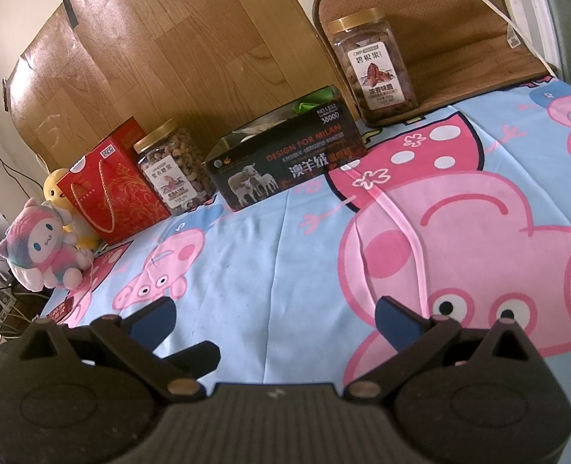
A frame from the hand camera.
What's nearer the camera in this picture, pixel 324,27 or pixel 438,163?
Pixel 438,163.

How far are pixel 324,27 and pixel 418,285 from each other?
Roughly 42.8 cm in a straight line.

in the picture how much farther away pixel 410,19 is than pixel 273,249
It's 7.9 cm farther away.

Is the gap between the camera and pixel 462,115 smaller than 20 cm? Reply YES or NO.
NO

